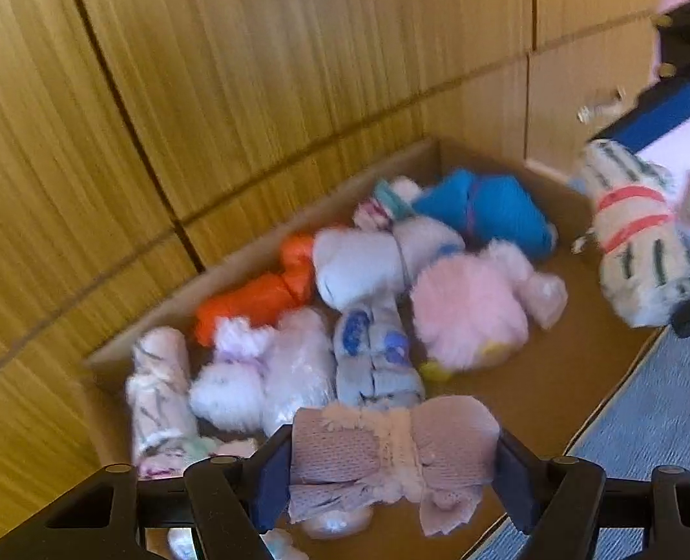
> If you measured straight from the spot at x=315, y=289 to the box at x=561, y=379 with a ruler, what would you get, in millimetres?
146mm
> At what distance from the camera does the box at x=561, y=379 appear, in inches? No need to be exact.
9in
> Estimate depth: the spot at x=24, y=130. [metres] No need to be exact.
0.18m
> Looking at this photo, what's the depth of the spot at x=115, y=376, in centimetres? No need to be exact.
27cm
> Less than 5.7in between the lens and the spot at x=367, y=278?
Nope
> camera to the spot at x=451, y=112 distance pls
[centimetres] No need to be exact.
34cm
